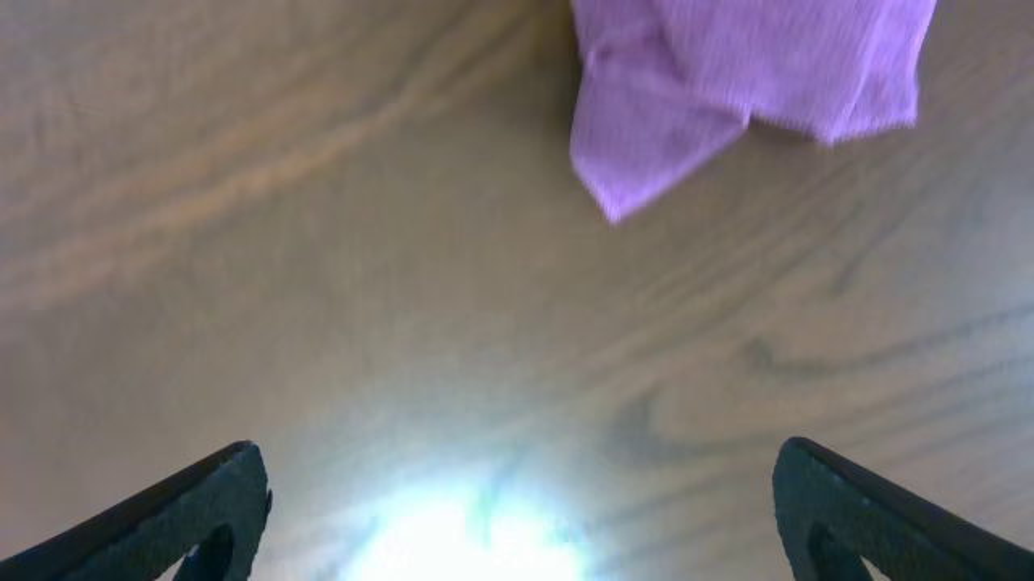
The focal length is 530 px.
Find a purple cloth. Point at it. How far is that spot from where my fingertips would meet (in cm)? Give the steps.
Where the fingertips would meet: pixel (511, 480), depth ≈ 9.5 cm
Purple cloth: pixel (701, 65), depth ≈ 24.9 cm
Forward = object depth − fingertip depth = 24.9 − 9.5 = 15.4 cm
Right of the fingertips ≈ 9.1 cm
Down from the fingertips ≈ -14.2 cm
Total distance = √(forward² + right² + down²) = √(15.4² + 9.1² + (-14.2)²) = 22.8 cm
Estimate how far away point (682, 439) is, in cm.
26.4
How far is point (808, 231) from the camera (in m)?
0.262
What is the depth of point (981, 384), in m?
0.255
